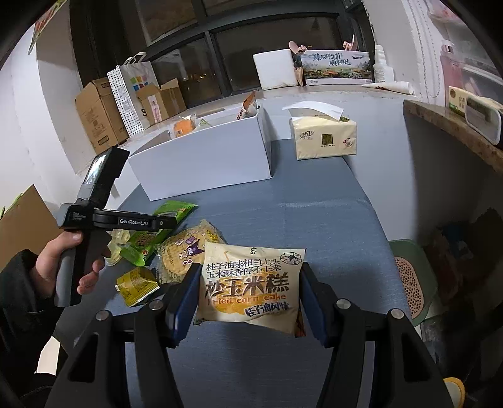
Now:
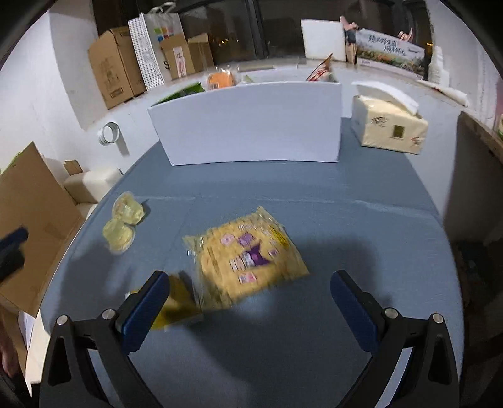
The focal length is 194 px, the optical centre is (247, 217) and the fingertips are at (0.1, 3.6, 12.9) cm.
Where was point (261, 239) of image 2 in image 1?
[199, 238]
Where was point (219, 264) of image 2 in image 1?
[173, 257]
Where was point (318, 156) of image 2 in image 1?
[254, 177]
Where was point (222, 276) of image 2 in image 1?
[174, 264]
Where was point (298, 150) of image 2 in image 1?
[237, 175]
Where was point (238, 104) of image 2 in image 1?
[189, 149]
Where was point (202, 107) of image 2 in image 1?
[166, 153]
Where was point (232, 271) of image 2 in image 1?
[180, 260]
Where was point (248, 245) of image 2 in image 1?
[191, 243]
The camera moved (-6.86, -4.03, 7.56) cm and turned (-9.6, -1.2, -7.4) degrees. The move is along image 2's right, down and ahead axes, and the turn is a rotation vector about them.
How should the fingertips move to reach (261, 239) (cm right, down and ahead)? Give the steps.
Match in image 1: (199, 238)
Lens distortion: small
Corrected for the turn = (199, 238) rotated by (9.6, 1.2, 7.4) degrees = (203, 199)
Parallax in x = 203 - 261 = -58 px
Pixels from centre = 203 - 247 = -44 px
Depth = (focal length × move right - pixels from centre × move ahead) / parallax = (194 × (-6.86) - (-44) × 7.56) / (-58) = (-1330.84 - (-332.64)) / (-58) = -998.2 / (-58) = 17.2 cm
Right of the camera = (x - centre x) × depth / focal length = (261 - 247) × 17.2 / 194 = 1.2 cm
Down from the camera = (y - centre y) × depth / focal length = (239 - 217) × 17.2 / 194 = 2.0 cm
From the fingertips = (right, down, depth) - fingertips = (1.2, 2.0, 17.2) - (0.1, 3.6, 12.9) = (1.1, -1.6, 4.3) cm
Is that point where the fingertips would close? no
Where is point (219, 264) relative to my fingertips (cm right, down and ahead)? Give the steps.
Match in image 1: (173, 257)
Lens distortion: small
Corrected for the turn = (173, 257) rotated by (9.6, 1.2, 7.4) degrees = (176, 215)
Parallax in y = 215 - 264 = -49 px
Pixels from centre = 215 - 217 = -2 px
Depth = (focal length × move down - pixels from centre × move ahead) / parallax = (194 × (-4.03) - (-2) × 7.56) / (-49) = (-781.82 - (-15.12)) / (-49) = -766.7 / (-49) = 15.6 cm
Right of the camera ≈ -2.4 cm
Down from the camera ≈ 3.9 cm
From the fingertips = (right, down, depth) - fingertips = (-2.4, 3.9, 15.6) - (0.1, 3.6, 12.9) = (-2.5, 0.3, 2.7) cm
Is that point where the fingertips would close? no
